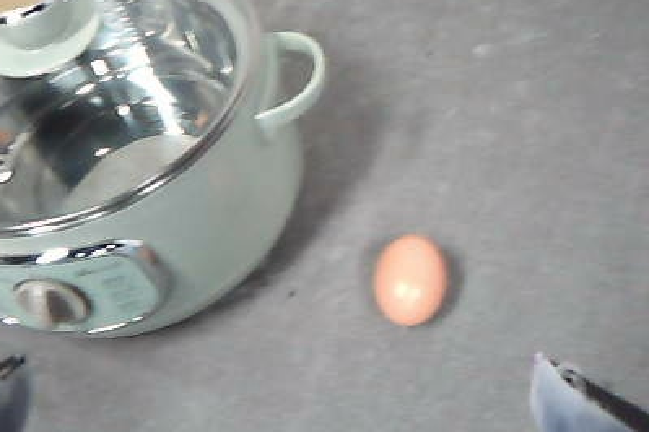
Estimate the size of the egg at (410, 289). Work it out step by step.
Physical size ≈ 5.6 cm
Edge pixels: (410, 234), (410, 325)
Apparent size = 325 - 234 = 91 px
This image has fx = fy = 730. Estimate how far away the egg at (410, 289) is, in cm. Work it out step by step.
Depth = focal length · physical size / apparent size = 730 · 5.6 / 91 = 44.9 cm
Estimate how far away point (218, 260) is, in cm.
43.5
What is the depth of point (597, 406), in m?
0.11
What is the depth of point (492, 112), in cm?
53.5
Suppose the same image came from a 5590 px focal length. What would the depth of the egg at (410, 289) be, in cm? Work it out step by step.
Depth = focal length · physical size / apparent size = 5590 · 5.6 / 91 = 344.0 cm
